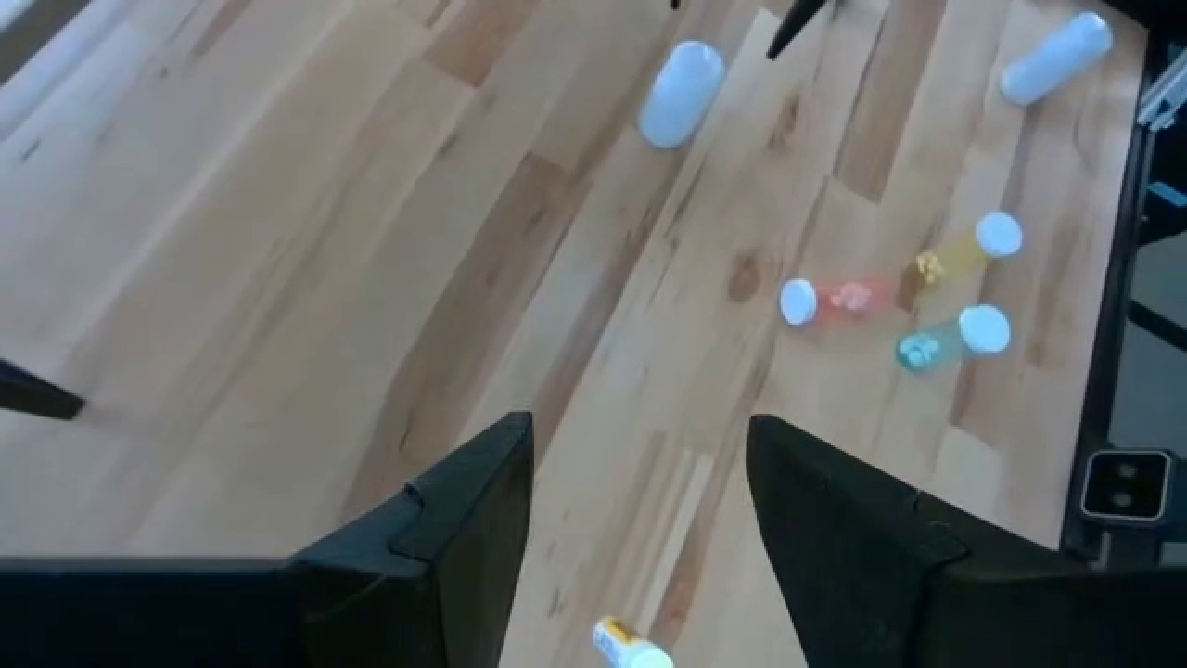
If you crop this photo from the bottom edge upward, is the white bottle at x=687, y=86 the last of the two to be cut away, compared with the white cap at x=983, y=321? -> yes
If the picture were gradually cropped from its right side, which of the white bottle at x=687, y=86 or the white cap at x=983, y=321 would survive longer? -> the white bottle
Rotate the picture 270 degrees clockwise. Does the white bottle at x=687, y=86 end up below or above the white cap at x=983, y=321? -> below
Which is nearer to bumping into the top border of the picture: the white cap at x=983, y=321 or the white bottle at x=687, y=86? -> the white bottle
